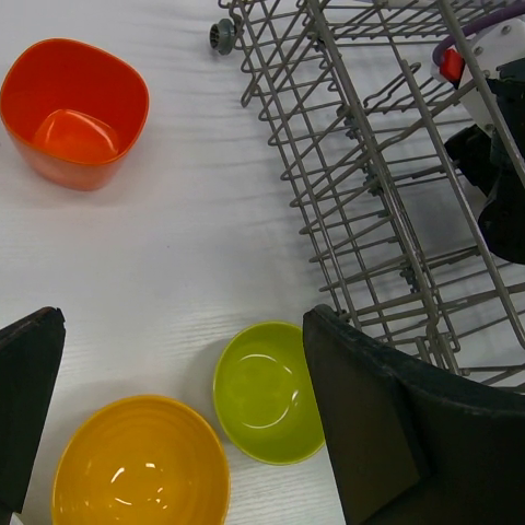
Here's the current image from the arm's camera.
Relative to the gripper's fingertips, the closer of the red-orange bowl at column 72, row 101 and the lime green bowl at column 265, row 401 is the lime green bowl.
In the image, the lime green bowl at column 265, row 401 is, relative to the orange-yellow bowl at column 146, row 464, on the right.
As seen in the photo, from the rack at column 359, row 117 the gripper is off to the left.
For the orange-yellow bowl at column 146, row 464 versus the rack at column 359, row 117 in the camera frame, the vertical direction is down.
